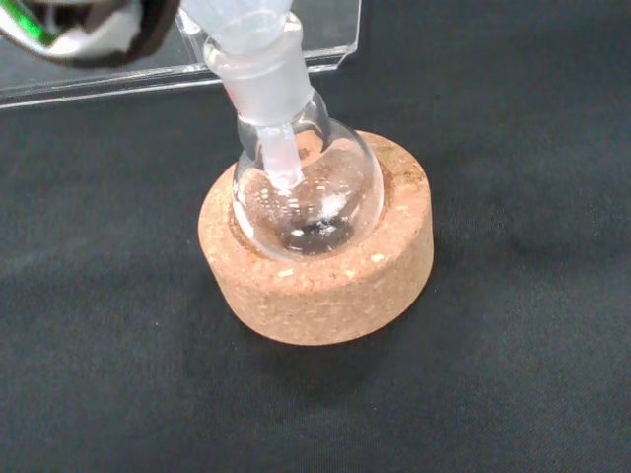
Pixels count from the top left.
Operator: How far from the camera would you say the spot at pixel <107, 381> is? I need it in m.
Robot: 0.202m or so.
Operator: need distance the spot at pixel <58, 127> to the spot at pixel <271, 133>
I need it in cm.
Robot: My estimate is 19.9cm.
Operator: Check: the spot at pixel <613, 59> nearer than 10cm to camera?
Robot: No
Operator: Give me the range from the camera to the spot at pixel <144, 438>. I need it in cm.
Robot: I'd estimate 18.5cm.
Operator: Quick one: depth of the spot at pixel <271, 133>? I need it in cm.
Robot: Somewhere near 16.9cm.
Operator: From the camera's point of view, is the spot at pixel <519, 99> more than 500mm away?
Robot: No
